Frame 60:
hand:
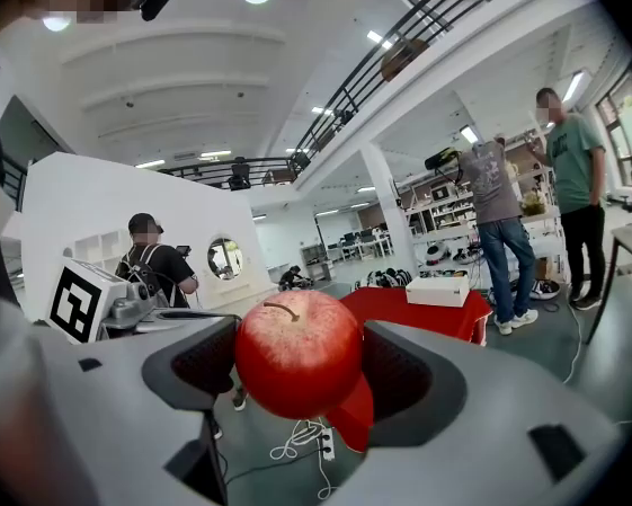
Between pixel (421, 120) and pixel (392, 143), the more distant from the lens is pixel (392, 143).
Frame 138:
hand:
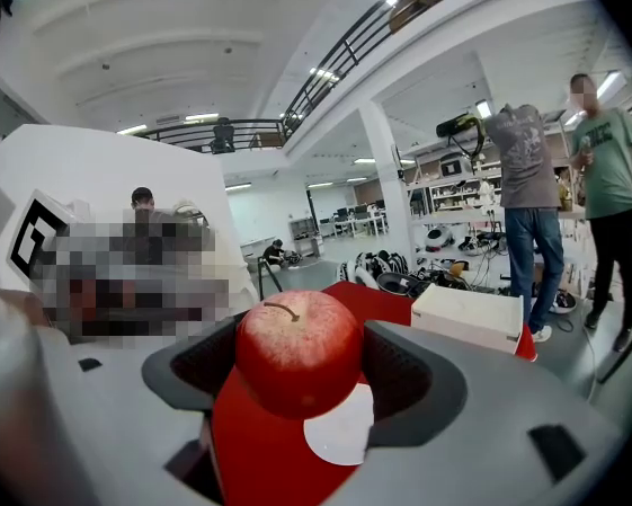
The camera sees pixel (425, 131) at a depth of 336 cm.
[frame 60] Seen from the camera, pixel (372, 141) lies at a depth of 229 cm.
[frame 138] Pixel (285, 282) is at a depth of 327 cm.
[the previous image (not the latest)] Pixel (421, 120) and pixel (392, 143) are 84 cm apart.
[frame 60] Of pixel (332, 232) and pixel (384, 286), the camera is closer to pixel (384, 286).
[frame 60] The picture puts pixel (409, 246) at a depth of 241 cm.
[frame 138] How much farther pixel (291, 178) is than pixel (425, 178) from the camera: 312 cm.
